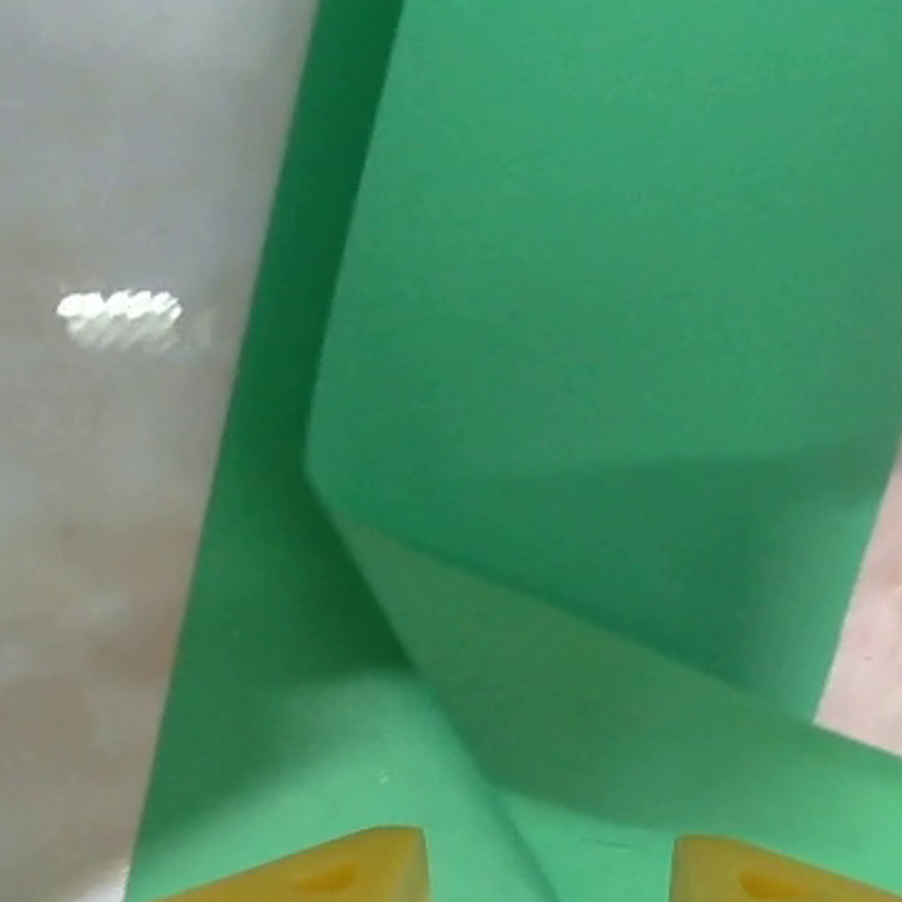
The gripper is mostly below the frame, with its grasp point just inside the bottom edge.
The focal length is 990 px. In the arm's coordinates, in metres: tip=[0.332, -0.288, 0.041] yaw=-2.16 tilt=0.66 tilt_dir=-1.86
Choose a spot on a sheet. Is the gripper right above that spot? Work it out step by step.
Sheet: pixel (662, 284)
Spot straight below the gripper: (430, 773)
Gap right in the image ~ 0.032 m
Gap up in the image ~ 0.054 m
Image right, in the arm's axes = (cos(yaw), sin(yaw)) = (cos(-2.16), sin(-2.16)) = (-0.556, -0.831)
Image up, in the arm's axes = (-sin(yaw), cos(yaw)) = (0.831, -0.556)
Move = gap right * image right + gap up * image up = 0.032 * (-0.556, -0.831) + 0.054 * (0.831, -0.556) = (0.027, -0.057) m
Goal = tip + move = (0.332, -0.288) + (0.027, -0.057) = (0.359, -0.345) m
Distance to move = sqrt(0.027**2 + (-0.057)**2) = 0.063 m
Lined up (within 0.02 m)? 0.063 >= 0.02, so no
